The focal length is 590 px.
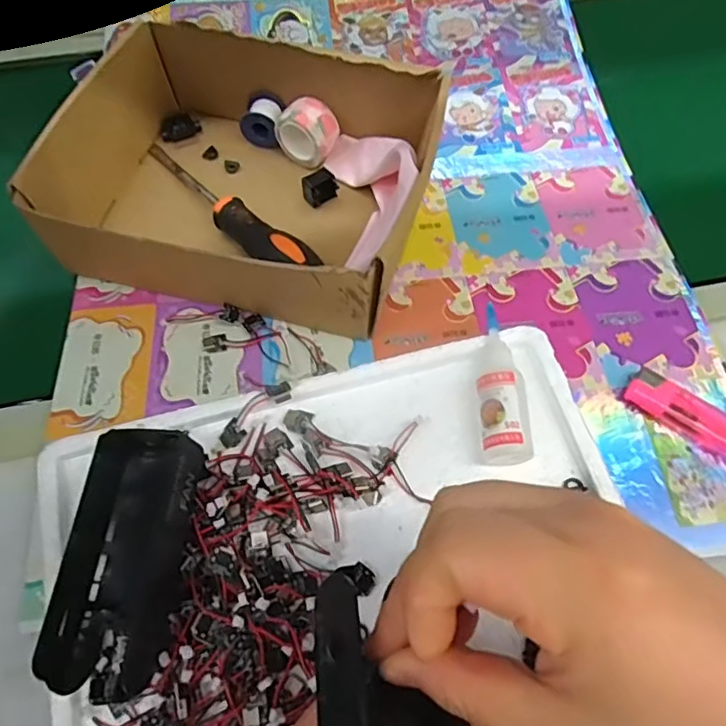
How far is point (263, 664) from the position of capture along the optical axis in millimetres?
250

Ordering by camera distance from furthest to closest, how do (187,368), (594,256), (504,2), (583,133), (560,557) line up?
1. (504,2)
2. (583,133)
3. (594,256)
4. (187,368)
5. (560,557)

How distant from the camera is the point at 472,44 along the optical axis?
49.0 cm

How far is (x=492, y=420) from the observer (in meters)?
0.29

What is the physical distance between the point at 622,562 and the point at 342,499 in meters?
0.17

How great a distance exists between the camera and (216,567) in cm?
26.5

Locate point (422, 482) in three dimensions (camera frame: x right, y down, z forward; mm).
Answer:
(30, 61, 301)

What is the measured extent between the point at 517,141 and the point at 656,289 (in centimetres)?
15.8

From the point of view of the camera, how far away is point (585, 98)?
0.47 m

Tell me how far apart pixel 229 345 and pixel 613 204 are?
0.28 m

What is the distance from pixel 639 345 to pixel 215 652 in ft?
0.93

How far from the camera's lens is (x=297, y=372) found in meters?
0.34

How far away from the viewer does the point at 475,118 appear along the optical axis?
45.9 centimetres

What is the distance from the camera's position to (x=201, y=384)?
34.2cm

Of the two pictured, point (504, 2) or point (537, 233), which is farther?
point (504, 2)

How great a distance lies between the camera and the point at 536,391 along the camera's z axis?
31.9cm

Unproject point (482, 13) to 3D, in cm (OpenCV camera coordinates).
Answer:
(10.0, -29.5, 50.3)

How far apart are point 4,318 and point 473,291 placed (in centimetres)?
96.5

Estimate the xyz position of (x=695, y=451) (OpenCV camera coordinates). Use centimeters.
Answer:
(18.1, 4.8, 32.3)

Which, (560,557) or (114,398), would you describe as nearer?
(560,557)

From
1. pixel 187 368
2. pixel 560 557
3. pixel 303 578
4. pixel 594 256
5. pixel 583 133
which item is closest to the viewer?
pixel 560 557

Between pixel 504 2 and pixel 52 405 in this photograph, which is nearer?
pixel 52 405

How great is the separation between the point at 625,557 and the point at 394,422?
18.1cm
